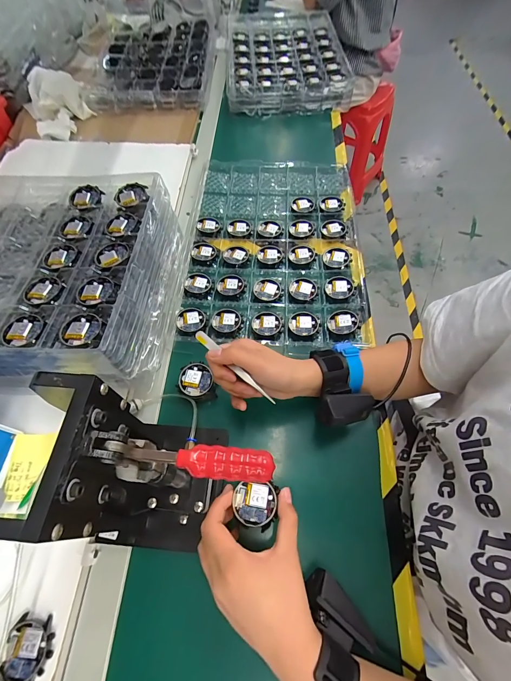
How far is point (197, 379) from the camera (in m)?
0.413
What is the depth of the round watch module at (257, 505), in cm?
31.8
